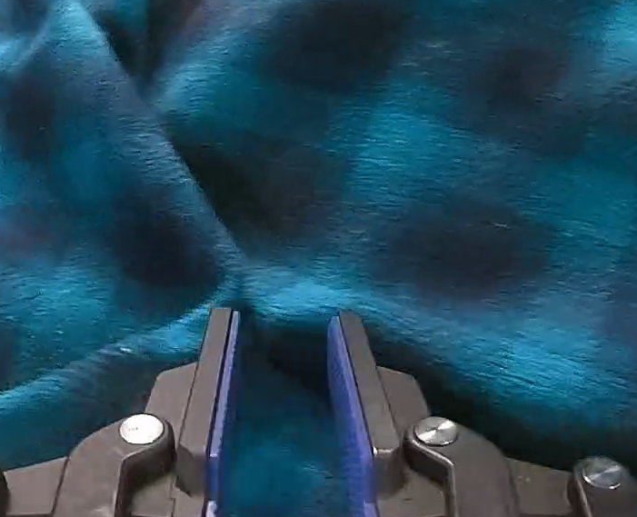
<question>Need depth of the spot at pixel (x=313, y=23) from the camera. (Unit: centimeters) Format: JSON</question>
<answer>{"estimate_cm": 13.8}</answer>
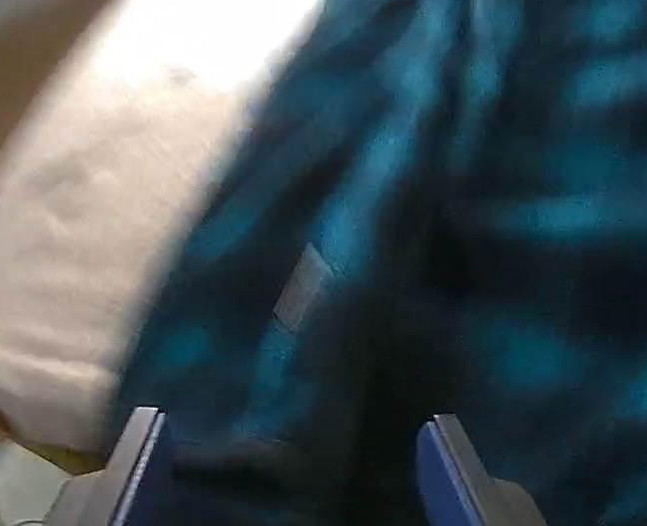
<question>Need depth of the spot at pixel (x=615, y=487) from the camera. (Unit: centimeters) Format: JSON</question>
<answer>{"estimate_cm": 16.4}</answer>
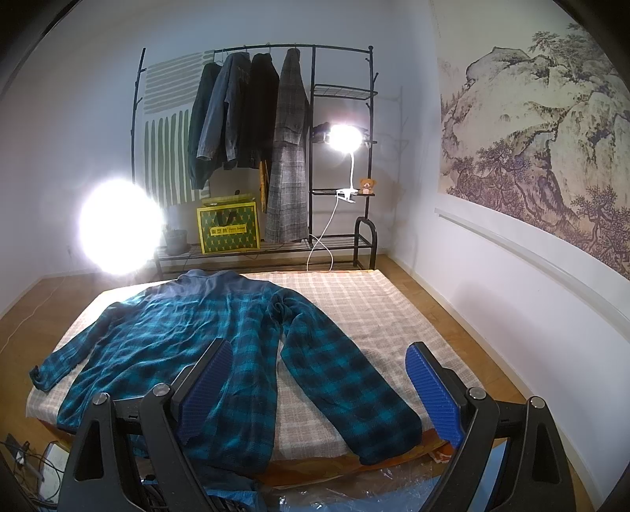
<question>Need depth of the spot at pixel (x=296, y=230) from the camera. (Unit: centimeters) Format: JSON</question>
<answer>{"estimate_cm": 128.4}</answer>
